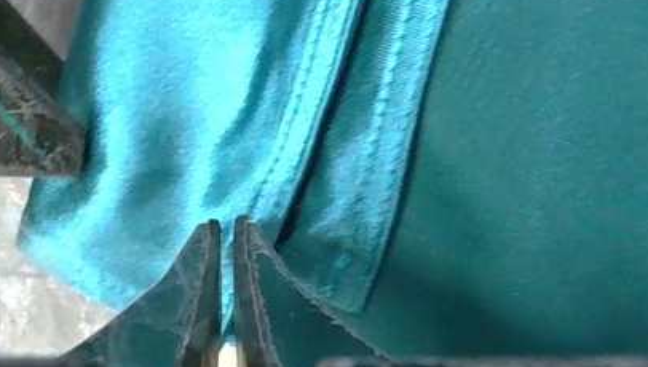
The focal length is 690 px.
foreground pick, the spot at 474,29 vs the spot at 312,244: spot at 474,29
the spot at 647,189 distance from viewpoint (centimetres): 11
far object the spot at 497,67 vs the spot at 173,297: spot at 497,67
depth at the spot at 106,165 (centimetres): 17
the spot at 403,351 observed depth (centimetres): 14
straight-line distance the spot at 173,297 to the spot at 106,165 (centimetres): 8
